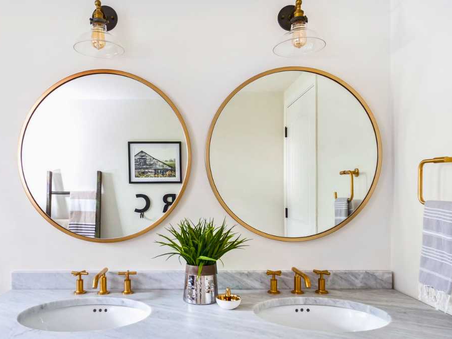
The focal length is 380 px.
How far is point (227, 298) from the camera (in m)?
1.41
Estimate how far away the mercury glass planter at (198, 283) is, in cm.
147.0
